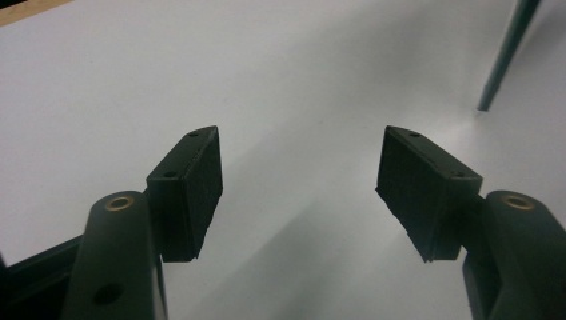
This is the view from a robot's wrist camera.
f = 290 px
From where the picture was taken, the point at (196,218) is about 8 centimeters away.
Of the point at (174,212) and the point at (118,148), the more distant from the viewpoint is the point at (118,148).
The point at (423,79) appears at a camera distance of 20 centimeters.
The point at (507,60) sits 20 centimeters from the camera.
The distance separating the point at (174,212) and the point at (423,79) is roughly 19 centimeters.
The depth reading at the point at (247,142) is 17 centimeters.
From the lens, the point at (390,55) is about 21 centimeters away.
